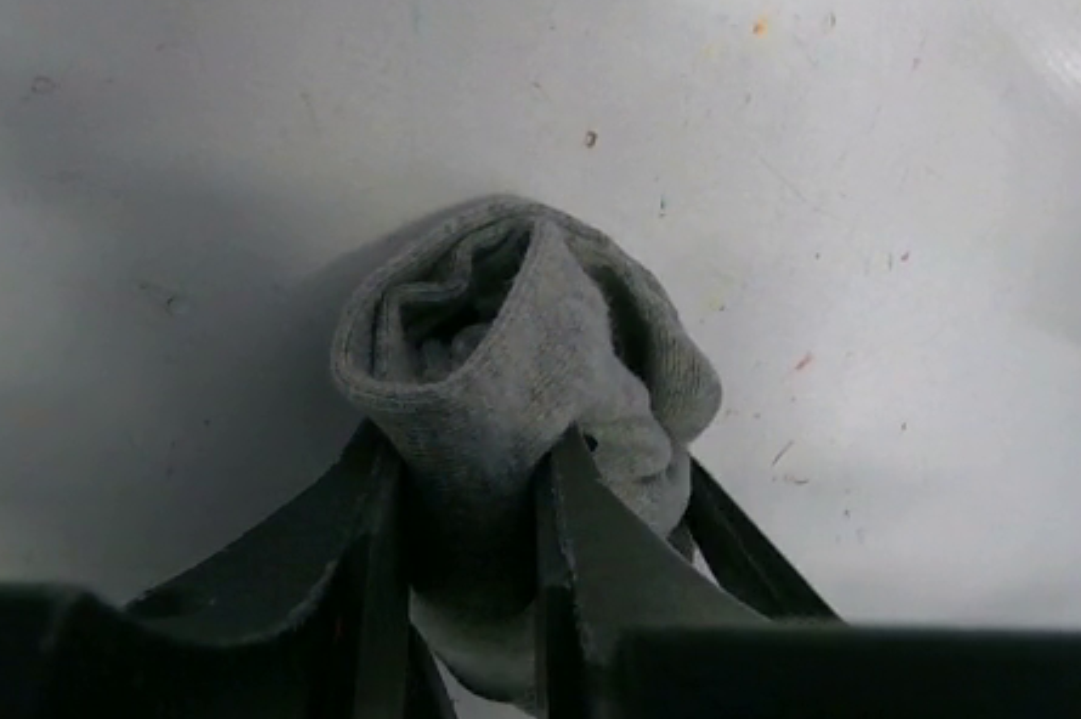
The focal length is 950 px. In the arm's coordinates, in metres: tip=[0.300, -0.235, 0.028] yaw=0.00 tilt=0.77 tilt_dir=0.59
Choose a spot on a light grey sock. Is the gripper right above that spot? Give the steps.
Light grey sock: at (511, 329)
Spot straight below the gripper: (414, 377)
Offset right in the image ≈ -0.003 m
Offset up in the image ≈ 0.023 m
Image right, in the arm's axes = (cos(yaw), sin(yaw)) = (cos(0.00), sin(0.00)) = (1.000, 0.000)
Image up, in the arm's axes = (-sin(yaw), cos(yaw)) = (0.000, 1.000)
Move = offset right × image right + offset up × image up = -0.003 × (1.000, 0.000) + 0.023 × (0.000, 1.000) = (-0.003, 0.023) m
Target = tip + move = (0.300, -0.235) + (-0.003, 0.023) = (0.297, -0.212) m
Length of the move = √((-0.003)² + 0.023²) = 0.023 m
Lined up (within 0.02 m)? 0.023 ≥ 0.02, so no
